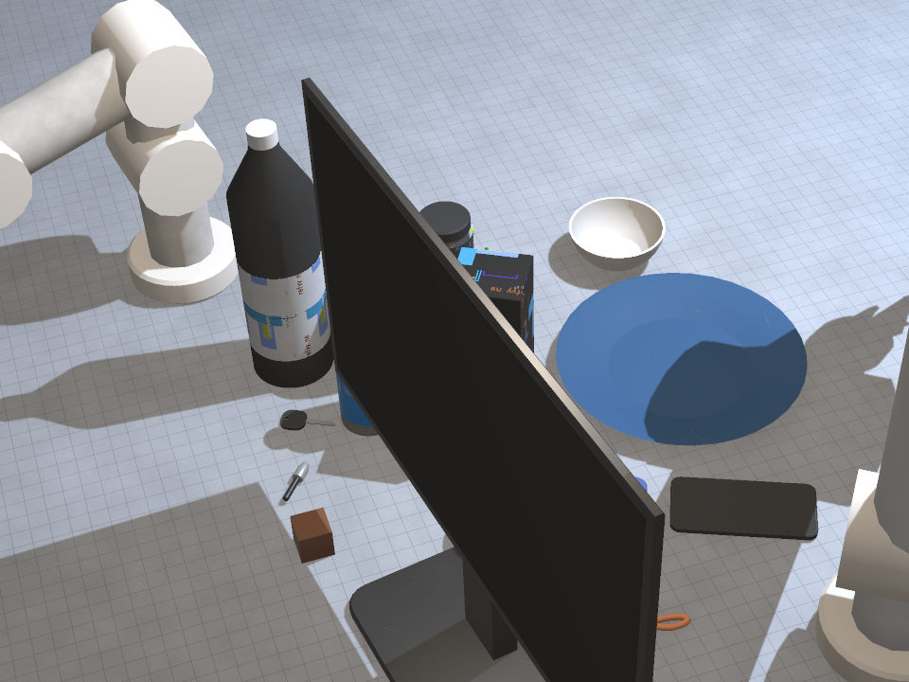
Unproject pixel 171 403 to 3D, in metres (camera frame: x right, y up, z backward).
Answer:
(-0.302, -0.067, -1.804)

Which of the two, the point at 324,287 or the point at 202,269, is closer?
the point at 324,287

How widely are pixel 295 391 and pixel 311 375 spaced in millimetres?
24

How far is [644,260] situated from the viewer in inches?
75.00

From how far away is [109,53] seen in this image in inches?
68.41

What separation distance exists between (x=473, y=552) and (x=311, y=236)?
1.380 ft

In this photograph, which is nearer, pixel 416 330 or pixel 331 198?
pixel 416 330

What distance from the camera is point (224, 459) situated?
1742mm

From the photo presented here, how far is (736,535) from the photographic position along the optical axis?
1641mm

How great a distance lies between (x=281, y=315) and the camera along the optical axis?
5.718ft

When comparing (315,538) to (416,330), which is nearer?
(416,330)

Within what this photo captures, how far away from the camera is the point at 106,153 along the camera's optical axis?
6.999 ft

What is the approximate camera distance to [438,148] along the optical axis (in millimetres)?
2117

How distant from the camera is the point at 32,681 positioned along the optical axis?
154.8 centimetres

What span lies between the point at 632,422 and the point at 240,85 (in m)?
0.80

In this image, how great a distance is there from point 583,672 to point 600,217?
79.7cm

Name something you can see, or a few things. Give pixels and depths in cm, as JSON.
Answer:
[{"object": "phone", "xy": [743, 508], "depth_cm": 165.8}, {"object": "plate", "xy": [681, 359], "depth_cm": 182.0}]

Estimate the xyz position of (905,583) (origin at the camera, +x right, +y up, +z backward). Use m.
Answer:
(0.378, -0.203, -1.416)
